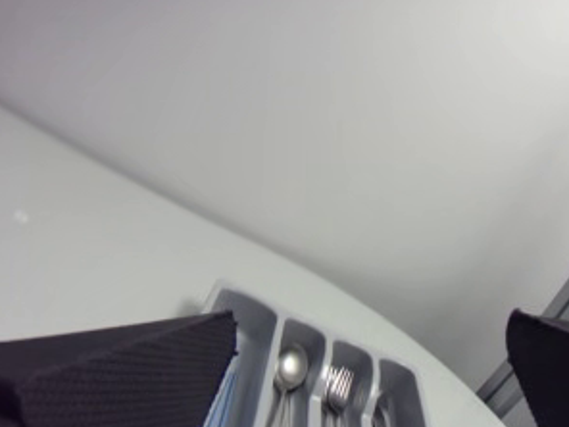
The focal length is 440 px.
In this image, the depth of pixel 131,187 is roughly 0.744 m.
Out of pixel 16,147 and pixel 448,343, closest to the camera is pixel 16,147.
The estimated distance from pixel 360,270 to pixel 79,264 is 0.523 m.
Pixel 131,187 lies at a distance from pixel 346,276 of about 0.436 m.
From the viewpoint of this photo, pixel 360,270 is 0.831 m away.
The additional distance from the camera to pixel 56,58, beyond pixel 79,264, is 0.210 m.
